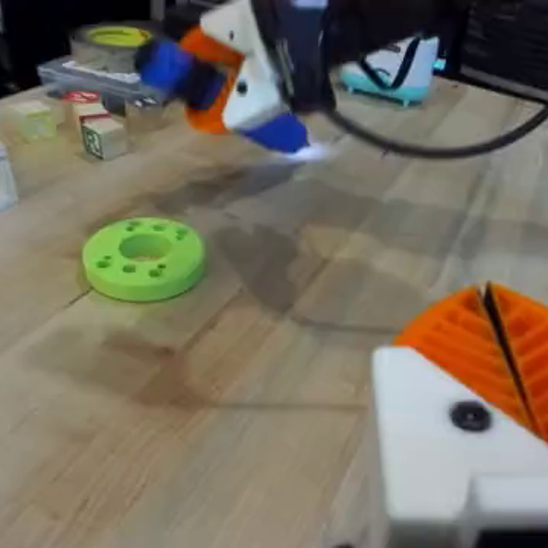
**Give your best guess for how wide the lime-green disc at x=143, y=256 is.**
Edge to edge, the lime-green disc at x=143, y=256 spans 3.4 in.

